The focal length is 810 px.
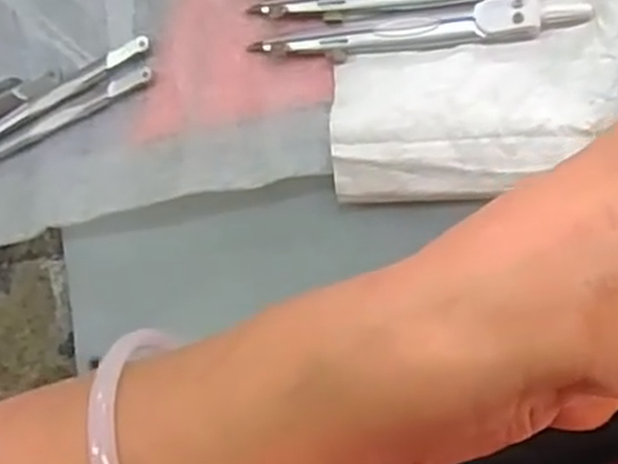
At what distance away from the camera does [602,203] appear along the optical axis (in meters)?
0.144

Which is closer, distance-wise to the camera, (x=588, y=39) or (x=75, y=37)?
(x=588, y=39)

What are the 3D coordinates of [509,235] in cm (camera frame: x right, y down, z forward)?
(3.7, 0.1, 14.5)

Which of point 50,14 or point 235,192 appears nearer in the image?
point 235,192

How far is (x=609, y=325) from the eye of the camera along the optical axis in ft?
0.452

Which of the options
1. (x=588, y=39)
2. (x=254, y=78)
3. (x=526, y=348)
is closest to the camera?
(x=526, y=348)

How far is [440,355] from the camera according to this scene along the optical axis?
0.144 metres

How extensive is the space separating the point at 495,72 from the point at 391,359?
0.176 meters

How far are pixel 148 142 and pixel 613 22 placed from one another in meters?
0.185

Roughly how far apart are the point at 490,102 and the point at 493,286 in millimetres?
160

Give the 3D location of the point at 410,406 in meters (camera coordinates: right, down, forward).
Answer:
(0.019, 0.032, 0.148)

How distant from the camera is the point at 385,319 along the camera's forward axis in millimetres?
148

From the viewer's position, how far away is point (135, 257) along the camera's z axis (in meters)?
0.323

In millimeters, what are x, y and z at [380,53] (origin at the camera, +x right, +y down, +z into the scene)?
(28, -70, 313)

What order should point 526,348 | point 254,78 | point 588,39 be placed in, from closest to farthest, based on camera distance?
1. point 526,348
2. point 588,39
3. point 254,78

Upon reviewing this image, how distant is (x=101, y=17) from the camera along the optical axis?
34.4cm

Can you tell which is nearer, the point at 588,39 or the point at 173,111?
the point at 588,39

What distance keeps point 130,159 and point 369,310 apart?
20.0cm

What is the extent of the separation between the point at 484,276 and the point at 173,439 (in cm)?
6.8

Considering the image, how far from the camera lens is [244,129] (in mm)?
316

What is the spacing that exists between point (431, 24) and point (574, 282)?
187mm

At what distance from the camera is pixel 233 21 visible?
1.071 feet

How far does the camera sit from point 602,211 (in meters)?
0.142
